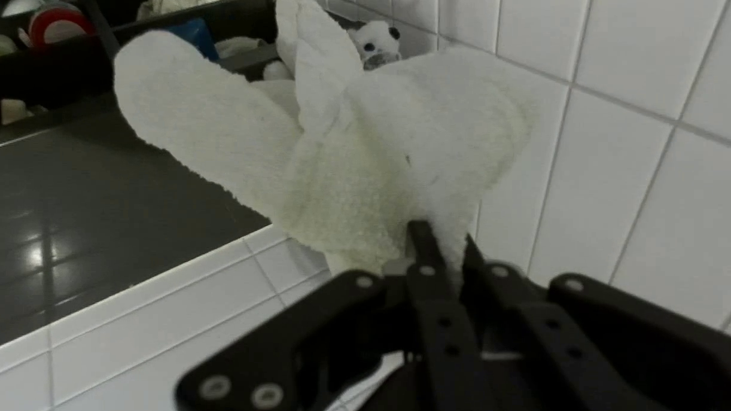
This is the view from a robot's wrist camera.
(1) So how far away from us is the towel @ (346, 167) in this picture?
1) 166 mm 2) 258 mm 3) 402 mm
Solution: 1)
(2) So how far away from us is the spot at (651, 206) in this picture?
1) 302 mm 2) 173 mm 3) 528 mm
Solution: 1)
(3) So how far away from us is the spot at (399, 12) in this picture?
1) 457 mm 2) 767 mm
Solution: 1)
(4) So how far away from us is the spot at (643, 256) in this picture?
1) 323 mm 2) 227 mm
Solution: 1)
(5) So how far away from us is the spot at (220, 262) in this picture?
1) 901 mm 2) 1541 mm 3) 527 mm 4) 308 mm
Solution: 3)
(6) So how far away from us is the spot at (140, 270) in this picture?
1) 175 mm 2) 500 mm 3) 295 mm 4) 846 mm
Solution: 2)
